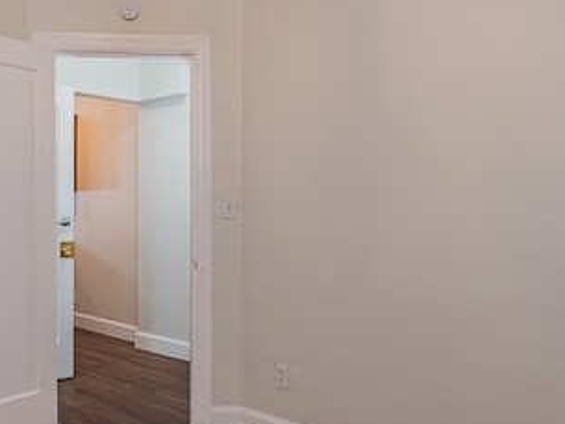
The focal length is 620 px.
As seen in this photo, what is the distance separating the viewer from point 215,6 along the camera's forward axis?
3389 millimetres

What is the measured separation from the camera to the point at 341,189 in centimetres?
307

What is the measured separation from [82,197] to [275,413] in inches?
133

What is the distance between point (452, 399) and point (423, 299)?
0.42 metres

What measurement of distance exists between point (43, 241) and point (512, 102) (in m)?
2.25

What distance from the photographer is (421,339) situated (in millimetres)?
2835

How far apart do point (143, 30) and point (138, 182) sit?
2.27 metres

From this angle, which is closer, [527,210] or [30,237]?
[527,210]

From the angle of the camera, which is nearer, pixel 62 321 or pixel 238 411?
pixel 238 411

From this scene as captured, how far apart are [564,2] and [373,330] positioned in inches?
60.1

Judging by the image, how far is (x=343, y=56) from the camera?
3034 millimetres

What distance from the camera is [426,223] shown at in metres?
2.81

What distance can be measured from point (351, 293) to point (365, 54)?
1114 mm

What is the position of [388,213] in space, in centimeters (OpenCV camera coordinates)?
(45, 1, 292)

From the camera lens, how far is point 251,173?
3409 mm

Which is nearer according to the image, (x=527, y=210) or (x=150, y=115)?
(x=527, y=210)

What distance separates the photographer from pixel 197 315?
3.39m

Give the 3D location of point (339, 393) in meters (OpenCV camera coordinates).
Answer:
(0.26, 0.87, 3.08)

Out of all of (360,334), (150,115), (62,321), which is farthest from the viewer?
(150,115)

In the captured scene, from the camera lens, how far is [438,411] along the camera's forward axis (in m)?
2.79

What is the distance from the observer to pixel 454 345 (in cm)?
275

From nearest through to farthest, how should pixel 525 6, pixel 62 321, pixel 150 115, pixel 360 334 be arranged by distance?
1. pixel 525 6
2. pixel 360 334
3. pixel 62 321
4. pixel 150 115

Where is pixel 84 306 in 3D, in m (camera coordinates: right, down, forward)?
(-1.95, 0.93, 5.89)
